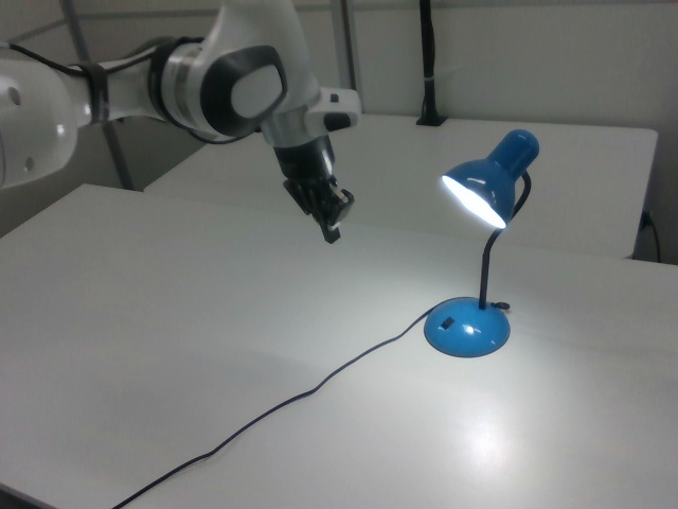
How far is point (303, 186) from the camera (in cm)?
87.9
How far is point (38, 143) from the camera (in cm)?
54.3
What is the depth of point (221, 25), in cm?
69.9
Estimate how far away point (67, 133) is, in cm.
56.6
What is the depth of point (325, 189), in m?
0.846
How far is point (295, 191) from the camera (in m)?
0.917
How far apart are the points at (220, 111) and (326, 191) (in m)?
0.208
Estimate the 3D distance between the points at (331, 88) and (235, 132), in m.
0.169
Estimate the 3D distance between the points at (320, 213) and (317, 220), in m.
0.029
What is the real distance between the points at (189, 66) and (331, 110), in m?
0.177
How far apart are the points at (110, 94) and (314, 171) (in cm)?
26.0
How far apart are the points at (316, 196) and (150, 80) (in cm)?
25.8
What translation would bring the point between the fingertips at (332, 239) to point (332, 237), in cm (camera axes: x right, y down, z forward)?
0.0, -0.3, -1.8
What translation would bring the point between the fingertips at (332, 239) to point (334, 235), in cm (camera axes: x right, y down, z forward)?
0.3, -0.4, -1.9
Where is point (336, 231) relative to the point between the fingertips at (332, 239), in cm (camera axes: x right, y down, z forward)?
0.6, -1.0, -1.9
